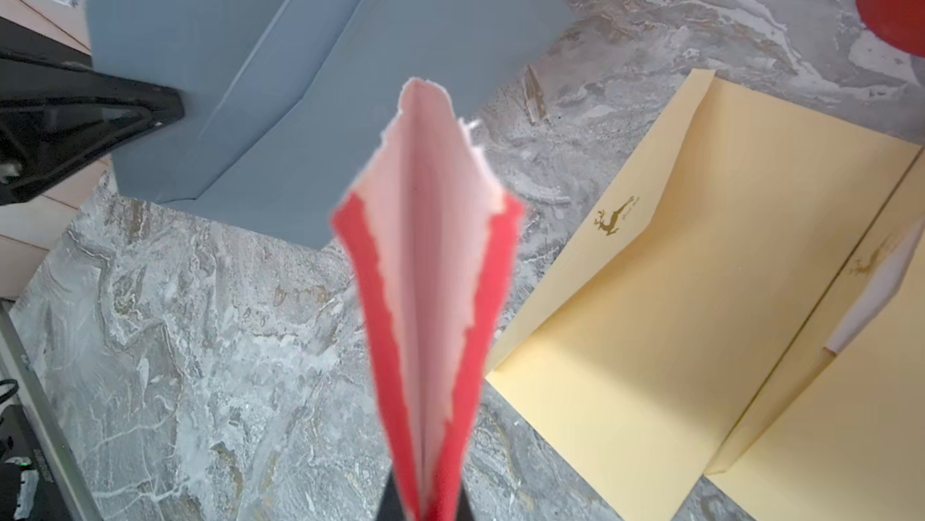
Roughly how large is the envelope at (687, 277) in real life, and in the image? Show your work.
Actual span ≈ 22.3 cm
Opposite edges: (565, 457), (803, 108)
Apparent span = √((803 - 565)² + (457 - 108)²) = 422 px
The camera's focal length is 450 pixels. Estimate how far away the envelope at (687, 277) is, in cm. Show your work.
Depth = focal length · actual span / apparent span = 450 · 22.3 / 422 = 23.8 cm
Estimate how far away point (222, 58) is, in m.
0.18
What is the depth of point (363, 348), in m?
0.31
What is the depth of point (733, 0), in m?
0.29
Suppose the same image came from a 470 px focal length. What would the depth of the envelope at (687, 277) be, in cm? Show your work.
Depth = focal length · actual span / apparent span = 470 · 22.3 / 422 = 24.8 cm
